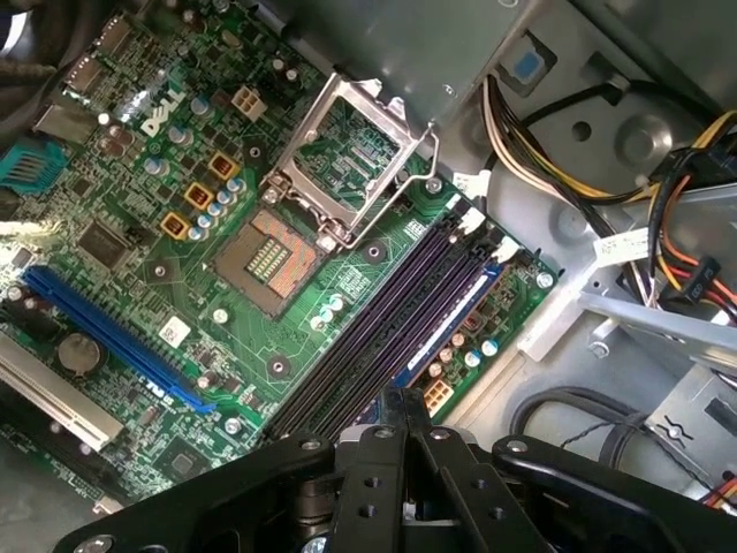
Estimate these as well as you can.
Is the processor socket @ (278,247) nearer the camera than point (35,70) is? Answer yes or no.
No.
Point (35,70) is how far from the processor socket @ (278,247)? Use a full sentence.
A straight line from the processor socket @ (278,247) to point (35,70) would be 112 mm long.
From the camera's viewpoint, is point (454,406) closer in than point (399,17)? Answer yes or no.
No.
